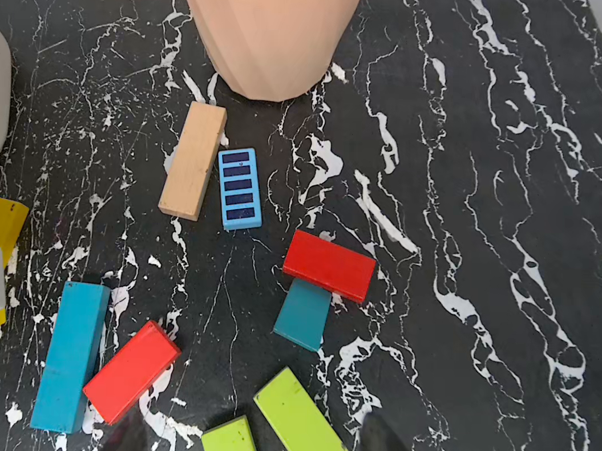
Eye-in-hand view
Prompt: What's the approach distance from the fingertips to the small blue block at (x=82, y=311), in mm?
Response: 149 mm

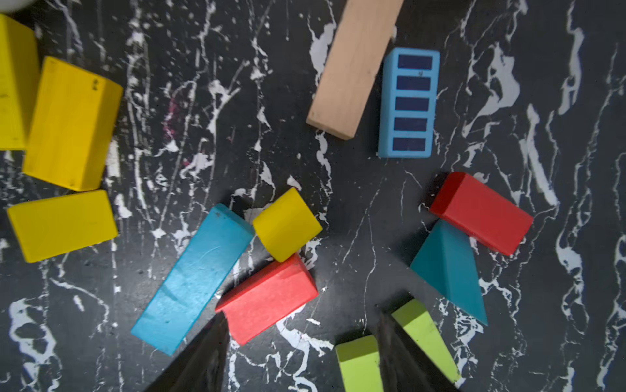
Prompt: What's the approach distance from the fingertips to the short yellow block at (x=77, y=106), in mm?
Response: 59 mm

